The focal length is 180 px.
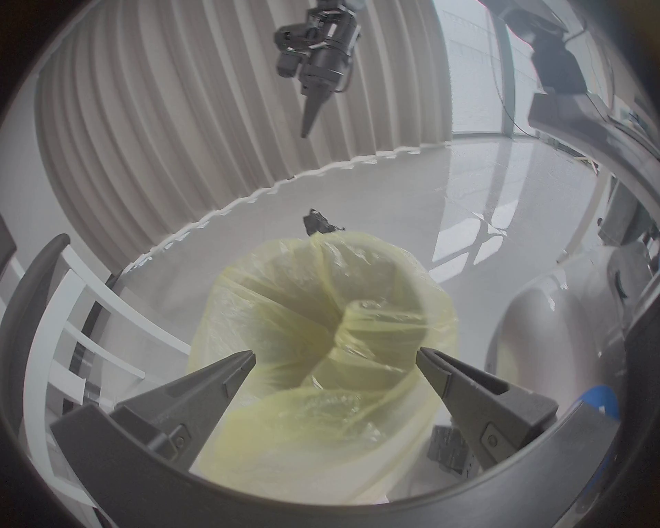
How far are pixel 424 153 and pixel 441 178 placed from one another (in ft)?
1.611

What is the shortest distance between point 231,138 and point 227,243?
669 millimetres

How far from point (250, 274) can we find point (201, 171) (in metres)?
1.158

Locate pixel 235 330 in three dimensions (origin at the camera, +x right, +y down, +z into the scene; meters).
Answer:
(-0.108, 0.077, 0.186)

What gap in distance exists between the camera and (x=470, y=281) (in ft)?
1.296

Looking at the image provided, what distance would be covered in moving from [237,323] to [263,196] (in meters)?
1.147

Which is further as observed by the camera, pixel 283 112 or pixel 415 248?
pixel 283 112

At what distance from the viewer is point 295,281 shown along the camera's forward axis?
0.226m

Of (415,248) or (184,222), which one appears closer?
(415,248)

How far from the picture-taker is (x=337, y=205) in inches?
31.64

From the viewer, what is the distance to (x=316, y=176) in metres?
1.154

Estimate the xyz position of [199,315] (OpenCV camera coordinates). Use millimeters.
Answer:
(-467, 183, 541)

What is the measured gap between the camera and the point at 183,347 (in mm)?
312

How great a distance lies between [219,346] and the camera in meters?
0.163

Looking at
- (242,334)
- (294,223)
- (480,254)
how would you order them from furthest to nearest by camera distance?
(294,223), (480,254), (242,334)

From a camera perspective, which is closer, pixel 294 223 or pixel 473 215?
pixel 473 215

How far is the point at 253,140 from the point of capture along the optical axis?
903 mm

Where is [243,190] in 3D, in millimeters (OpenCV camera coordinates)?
(-585, -506, 1099)

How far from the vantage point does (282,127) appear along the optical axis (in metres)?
0.928

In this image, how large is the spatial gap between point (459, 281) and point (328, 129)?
1138 millimetres

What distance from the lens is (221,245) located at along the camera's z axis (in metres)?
0.838

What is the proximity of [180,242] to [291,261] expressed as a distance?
1.360m

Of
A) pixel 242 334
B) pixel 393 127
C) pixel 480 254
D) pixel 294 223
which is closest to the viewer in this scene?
pixel 242 334
